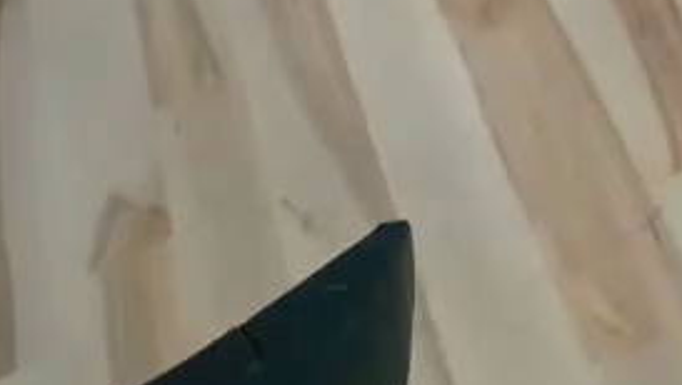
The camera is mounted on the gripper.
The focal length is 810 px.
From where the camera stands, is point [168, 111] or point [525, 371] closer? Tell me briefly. Going with point [525, 371].
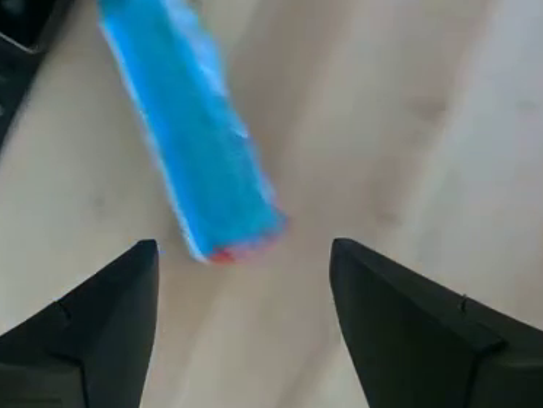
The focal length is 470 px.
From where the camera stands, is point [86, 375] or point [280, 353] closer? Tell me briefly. Going with point [86, 375].
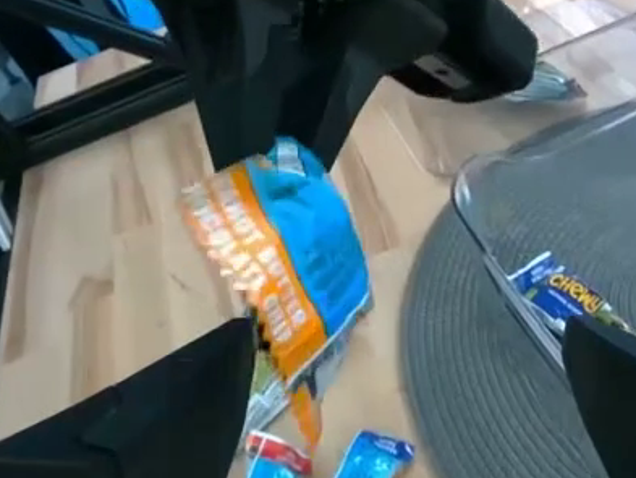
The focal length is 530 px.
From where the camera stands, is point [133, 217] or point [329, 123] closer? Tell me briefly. Going with point [329, 123].
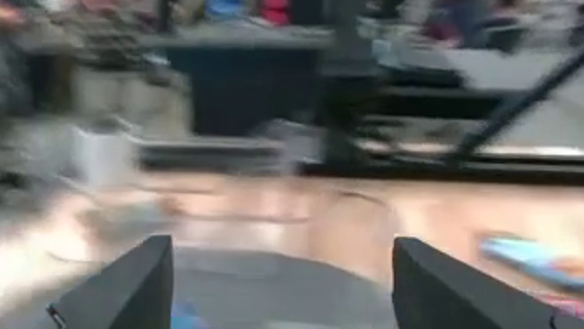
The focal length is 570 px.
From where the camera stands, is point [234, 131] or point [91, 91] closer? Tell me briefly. Going with point [234, 131].
